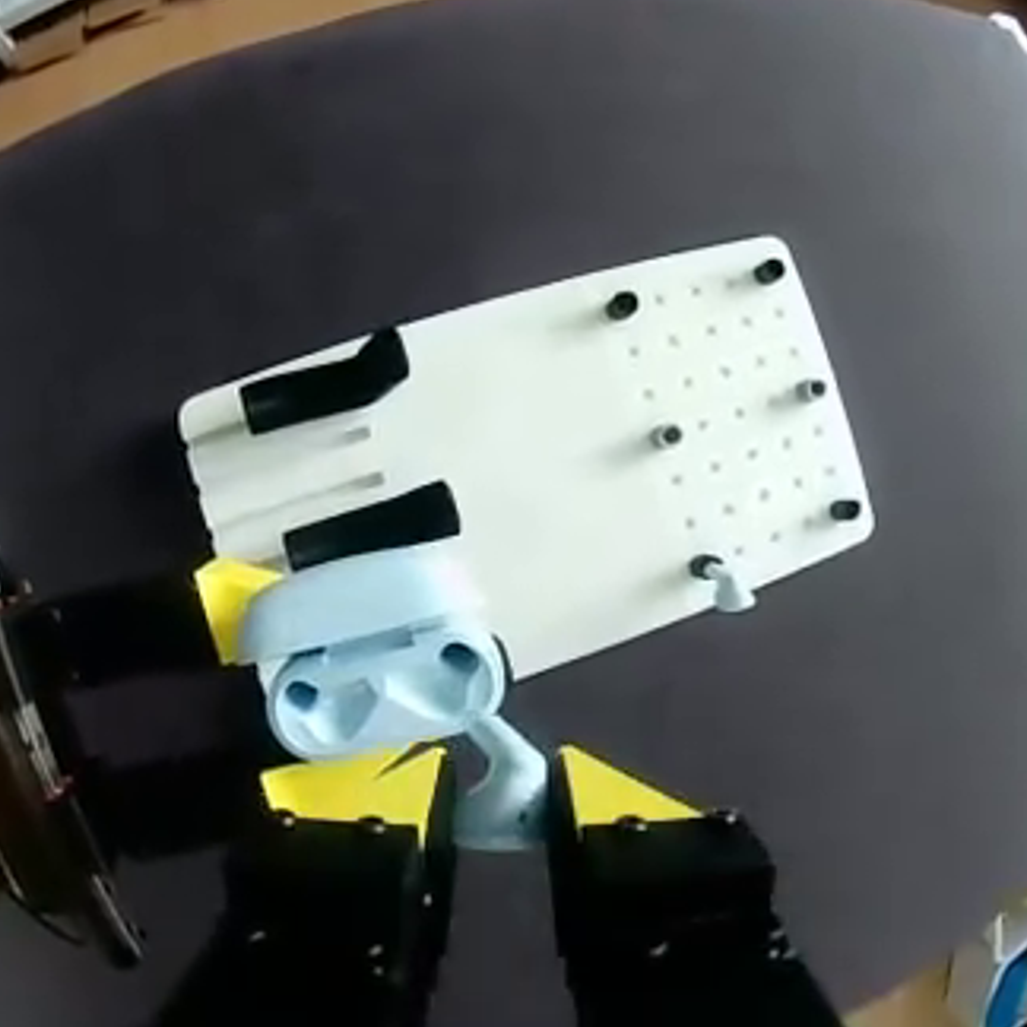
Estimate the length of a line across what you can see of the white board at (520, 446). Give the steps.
True size ≈ 15.8 cm
Opposite edges: (476, 306), (587, 653)
Size in the image = √((587 - 476)² + (653 - 306)²) = 364 px
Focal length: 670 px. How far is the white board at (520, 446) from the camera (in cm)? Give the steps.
Distance from the camera = focal length · true size / size in the image = 670 · 15.8 / 364 = 29.1 cm
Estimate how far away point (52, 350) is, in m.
0.26
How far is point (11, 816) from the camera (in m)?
0.12
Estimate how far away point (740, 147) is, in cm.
30.5
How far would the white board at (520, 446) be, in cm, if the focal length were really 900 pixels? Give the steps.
Distance from the camera = focal length · true size / size in the image = 900 · 15.8 / 364 = 39.1 cm
